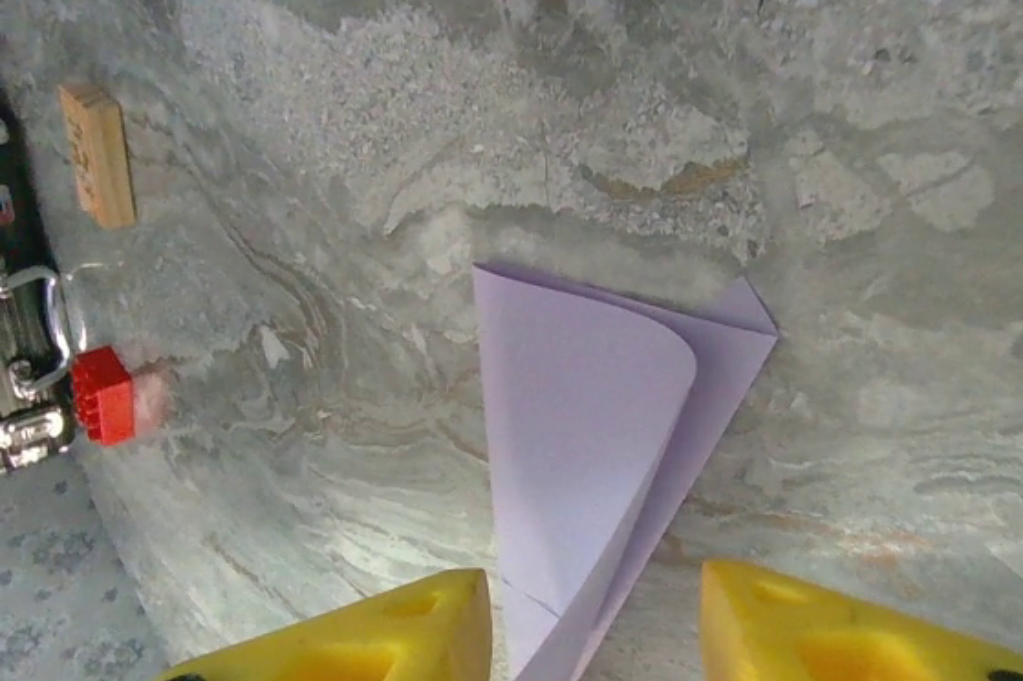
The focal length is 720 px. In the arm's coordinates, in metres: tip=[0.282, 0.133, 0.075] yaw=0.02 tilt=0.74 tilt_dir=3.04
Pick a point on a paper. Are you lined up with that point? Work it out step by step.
Paper: at (612, 392)
Where the gripper would land if lowered vertically: (812, 424)
Offset right in the picture ~ -0.049 m
Offset up in the picture ~ -0.007 m (measured in the arm's xy plane; from this camera angle, the point appears above the landing spot)
Picture right, in the arm's axes = (cos(yaw), sin(yaw)) = (cos(0.02), sin(0.02)) = (1.000, 0.020)
Picture up, in the arm's axes = (-sin(yaw), cos(yaw)) = (-0.020, 1.000)
Move = offset right * picture right + offset up * picture up = -0.049 * (1.000, 0.020) + (-0.007) * (-0.020, 1.000) = (-0.049, -0.008) m
Target = tip + move = (0.282, 0.133) + (-0.049, -0.008) = (0.233, 0.125) m
Length of the move = sqrt((-0.049)**2 + (-0.008)**2) = 0.050 m
Lined up (within 0.02 m)? 0.050 >= 0.02, so no
